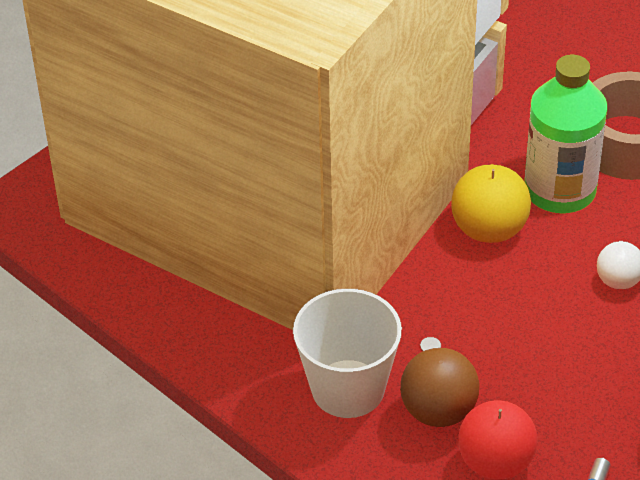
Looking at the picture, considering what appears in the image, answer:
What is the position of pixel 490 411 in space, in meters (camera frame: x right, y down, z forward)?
(0.139, 0.140, 1.526)

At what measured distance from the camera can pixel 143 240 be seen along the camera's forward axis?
1.705 m

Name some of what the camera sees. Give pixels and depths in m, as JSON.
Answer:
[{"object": "ball", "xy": [439, 387], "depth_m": 1.543}]

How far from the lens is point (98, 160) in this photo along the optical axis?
166.0 cm

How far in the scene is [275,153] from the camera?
4.955 feet

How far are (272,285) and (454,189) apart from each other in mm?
203

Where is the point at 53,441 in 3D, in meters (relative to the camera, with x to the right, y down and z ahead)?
(-0.386, 0.292, 2.715)

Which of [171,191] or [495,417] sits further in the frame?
[171,191]

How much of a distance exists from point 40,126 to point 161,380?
1591mm

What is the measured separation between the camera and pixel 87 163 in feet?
5.488

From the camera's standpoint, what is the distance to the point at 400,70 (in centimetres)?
153.5

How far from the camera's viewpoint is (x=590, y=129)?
5.518 ft

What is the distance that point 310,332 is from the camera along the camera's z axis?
62.77 inches

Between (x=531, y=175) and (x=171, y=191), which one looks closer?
(x=171, y=191)

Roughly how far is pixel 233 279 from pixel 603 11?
0.543m

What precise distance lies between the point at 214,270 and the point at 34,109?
159.0 cm

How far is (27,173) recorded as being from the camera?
1.806 meters

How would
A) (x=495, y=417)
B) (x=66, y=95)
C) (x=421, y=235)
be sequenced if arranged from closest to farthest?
(x=495, y=417) → (x=66, y=95) → (x=421, y=235)
